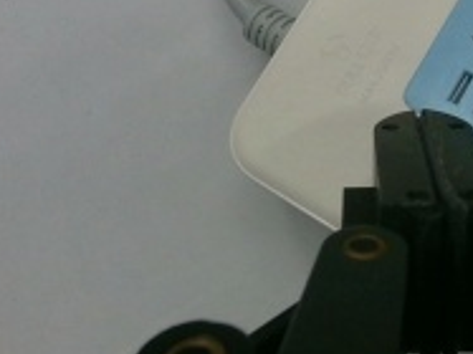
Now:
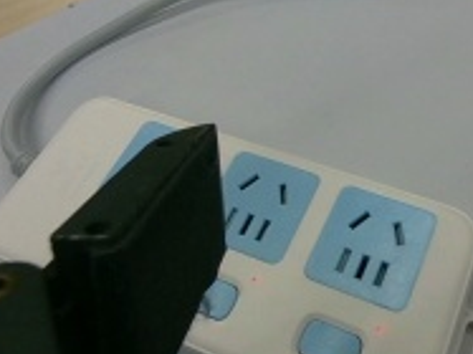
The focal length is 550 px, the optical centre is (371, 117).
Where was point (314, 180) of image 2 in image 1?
out of view
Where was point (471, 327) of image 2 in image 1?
out of view
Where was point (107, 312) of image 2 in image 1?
on the gripper
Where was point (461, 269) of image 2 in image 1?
out of view
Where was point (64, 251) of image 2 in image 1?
on the gripper
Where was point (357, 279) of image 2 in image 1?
out of view
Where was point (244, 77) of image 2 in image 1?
out of view
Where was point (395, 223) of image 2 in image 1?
out of view
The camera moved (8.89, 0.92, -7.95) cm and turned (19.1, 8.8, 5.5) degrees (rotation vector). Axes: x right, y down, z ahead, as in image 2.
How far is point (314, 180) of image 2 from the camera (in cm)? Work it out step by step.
Same point in image 1: out of view, so can't triangulate
Depth ≈ 19.0 cm
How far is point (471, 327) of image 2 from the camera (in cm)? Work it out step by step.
Same point in image 1: out of view, so can't triangulate
Depth ≈ 18.5 cm
